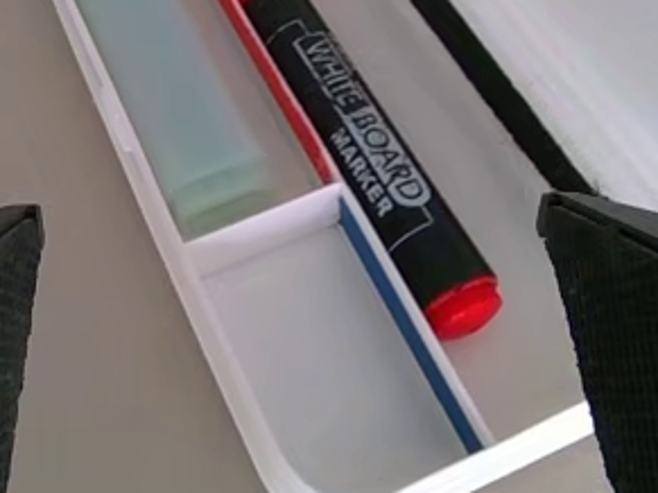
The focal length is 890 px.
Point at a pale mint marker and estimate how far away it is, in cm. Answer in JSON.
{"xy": [206, 161], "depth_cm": 20.0}
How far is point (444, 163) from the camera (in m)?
0.212
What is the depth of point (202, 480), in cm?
17.7
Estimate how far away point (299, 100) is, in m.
0.206
